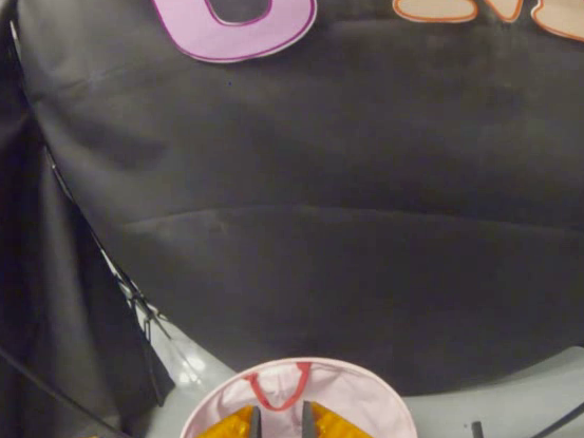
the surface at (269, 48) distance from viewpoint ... 0.435 meters
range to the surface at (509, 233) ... 0.473 meters
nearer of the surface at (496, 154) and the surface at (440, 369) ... the surface at (496, 154)
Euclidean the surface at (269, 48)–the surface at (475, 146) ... 0.330 meters
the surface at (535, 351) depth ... 0.642 meters
